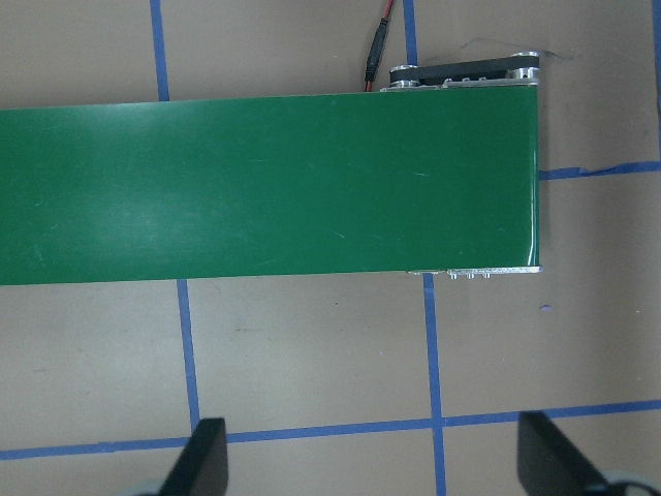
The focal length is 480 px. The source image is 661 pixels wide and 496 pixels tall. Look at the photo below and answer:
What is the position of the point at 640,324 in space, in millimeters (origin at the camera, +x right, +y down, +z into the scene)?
(304, 80, 475)

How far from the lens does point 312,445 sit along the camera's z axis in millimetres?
486

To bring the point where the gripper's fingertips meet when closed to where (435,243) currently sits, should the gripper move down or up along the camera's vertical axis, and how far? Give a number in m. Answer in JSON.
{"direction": "up", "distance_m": 0.061}

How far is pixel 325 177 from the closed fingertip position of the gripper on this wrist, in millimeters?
271

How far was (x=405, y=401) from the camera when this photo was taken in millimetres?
482

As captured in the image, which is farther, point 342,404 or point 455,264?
point 342,404

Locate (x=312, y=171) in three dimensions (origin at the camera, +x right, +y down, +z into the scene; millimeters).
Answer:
(-21, -62, 403)

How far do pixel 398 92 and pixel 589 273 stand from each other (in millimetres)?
263

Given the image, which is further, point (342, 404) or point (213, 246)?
point (342, 404)

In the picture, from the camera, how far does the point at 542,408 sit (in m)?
0.482

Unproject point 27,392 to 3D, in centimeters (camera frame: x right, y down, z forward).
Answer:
(-31.6, 15.0, 48.4)

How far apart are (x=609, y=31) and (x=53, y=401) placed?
66.2cm

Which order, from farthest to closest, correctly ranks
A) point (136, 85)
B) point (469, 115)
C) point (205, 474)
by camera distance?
1. point (136, 85)
2. point (469, 115)
3. point (205, 474)

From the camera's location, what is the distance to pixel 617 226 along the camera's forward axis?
46.8cm

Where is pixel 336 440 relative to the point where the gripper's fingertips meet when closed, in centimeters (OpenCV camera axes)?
(-1.1, 13.9, 32.6)

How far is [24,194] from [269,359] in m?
0.264

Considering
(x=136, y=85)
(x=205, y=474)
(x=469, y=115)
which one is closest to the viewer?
(x=205, y=474)

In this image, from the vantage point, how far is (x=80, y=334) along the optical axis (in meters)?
0.479

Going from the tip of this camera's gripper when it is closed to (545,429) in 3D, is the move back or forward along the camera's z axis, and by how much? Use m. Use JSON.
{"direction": "back", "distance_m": 0.029}

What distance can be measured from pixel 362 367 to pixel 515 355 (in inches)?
6.09

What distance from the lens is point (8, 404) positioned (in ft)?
1.592

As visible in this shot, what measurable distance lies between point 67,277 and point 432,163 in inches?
12.88

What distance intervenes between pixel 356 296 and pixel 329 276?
1.30 inches

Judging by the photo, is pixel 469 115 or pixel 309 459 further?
pixel 309 459

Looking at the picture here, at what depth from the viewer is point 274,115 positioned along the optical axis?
399 millimetres

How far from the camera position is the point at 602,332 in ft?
1.561

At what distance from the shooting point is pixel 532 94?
0.394 meters
